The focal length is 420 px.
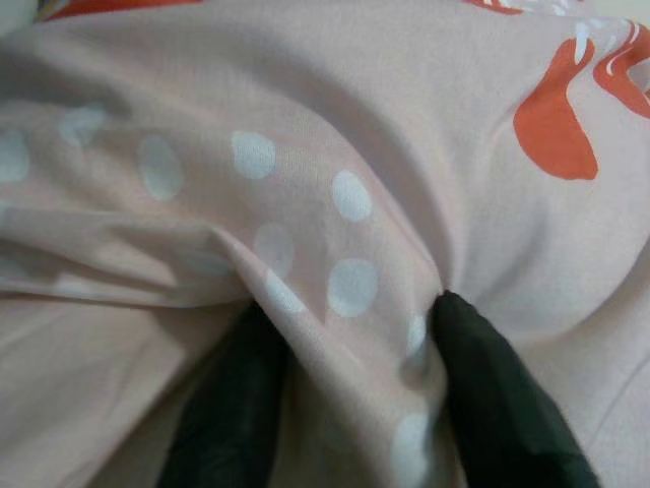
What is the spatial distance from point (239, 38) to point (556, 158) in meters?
0.087

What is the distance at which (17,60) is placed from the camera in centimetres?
8.4

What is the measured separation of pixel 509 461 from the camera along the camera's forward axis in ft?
0.209

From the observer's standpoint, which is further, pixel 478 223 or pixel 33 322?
pixel 478 223

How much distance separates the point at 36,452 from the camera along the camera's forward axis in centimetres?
7.0

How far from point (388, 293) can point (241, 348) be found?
3.0 cm

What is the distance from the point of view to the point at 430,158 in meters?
0.095

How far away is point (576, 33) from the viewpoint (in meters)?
0.125

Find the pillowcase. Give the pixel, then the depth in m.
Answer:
(345,255), 0.082 m

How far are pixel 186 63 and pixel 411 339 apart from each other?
0.073 meters

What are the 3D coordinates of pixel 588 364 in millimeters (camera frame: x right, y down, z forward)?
(63, 29, 99)

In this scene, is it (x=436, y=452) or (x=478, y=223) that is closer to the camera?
(x=436, y=452)

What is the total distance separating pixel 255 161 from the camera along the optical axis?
8.0 cm

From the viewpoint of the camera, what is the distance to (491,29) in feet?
0.354

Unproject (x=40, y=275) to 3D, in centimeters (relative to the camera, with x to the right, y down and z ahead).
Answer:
(-5.4, 0.6, 7.8)

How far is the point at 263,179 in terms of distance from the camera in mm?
80

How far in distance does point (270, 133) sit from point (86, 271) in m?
0.045
